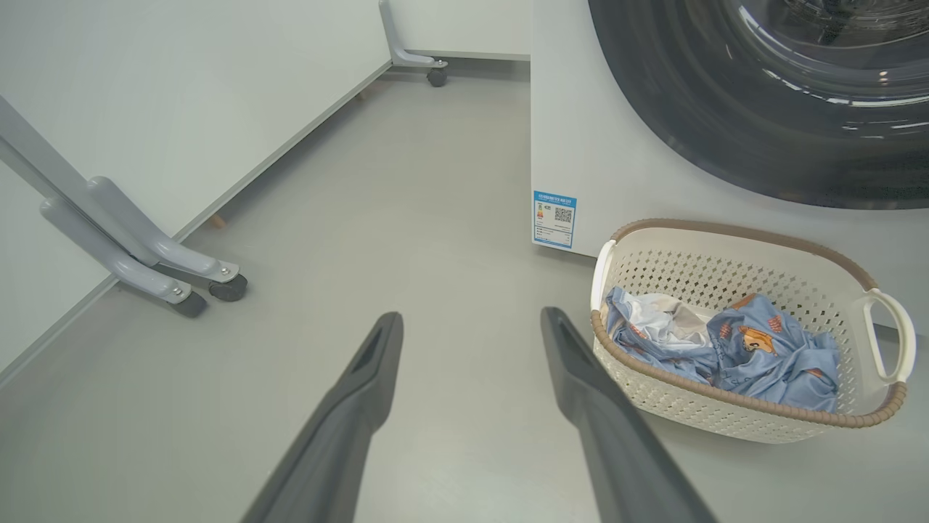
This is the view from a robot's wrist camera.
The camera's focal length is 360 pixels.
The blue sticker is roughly 0.066 m across.
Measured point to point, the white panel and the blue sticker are 0.735 m apart.
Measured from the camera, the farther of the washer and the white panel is the white panel.
